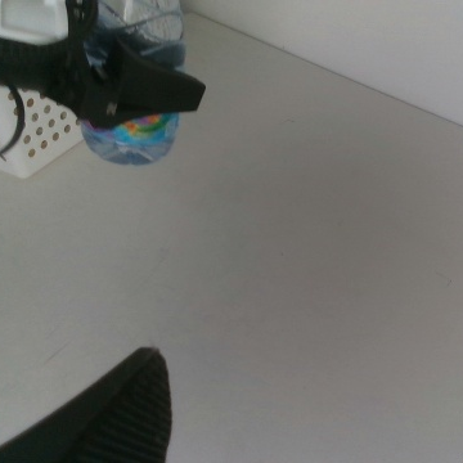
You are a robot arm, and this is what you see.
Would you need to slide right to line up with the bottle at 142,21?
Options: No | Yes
No
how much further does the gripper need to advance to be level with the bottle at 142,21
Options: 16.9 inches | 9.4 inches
9.4 inches
